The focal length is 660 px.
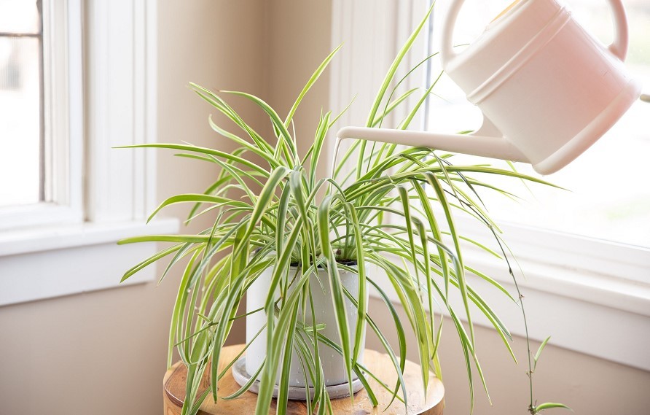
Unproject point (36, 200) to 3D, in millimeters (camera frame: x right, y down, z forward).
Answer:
(-569, -13, 1302)

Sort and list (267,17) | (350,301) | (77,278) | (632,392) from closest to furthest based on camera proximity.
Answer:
(350,301) < (632,392) < (77,278) < (267,17)

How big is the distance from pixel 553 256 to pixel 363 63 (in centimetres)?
54

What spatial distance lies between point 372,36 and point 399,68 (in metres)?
0.09

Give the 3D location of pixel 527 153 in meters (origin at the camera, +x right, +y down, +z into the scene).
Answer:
(0.22, -0.06, 0.72)

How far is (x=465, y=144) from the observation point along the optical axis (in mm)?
767

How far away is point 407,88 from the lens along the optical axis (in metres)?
1.36

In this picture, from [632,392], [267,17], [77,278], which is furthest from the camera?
[267,17]

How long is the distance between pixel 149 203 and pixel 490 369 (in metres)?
0.75

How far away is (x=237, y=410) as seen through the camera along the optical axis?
0.87 metres

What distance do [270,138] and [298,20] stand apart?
28cm

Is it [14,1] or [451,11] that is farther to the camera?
[14,1]

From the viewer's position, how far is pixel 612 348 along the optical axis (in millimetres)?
1077

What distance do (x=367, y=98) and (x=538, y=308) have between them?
537 mm

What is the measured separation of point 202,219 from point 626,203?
86 centimetres

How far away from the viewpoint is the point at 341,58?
4.59 feet

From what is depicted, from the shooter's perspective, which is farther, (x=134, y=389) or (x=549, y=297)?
(x=134, y=389)

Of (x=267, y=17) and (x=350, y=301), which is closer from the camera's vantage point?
(x=350, y=301)

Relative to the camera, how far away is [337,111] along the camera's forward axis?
1416 mm

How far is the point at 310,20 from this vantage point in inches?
57.8

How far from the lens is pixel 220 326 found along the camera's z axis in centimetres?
74

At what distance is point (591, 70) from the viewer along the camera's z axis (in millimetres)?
677

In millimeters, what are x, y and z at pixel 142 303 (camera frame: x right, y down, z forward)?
(-384, 201, 1391)
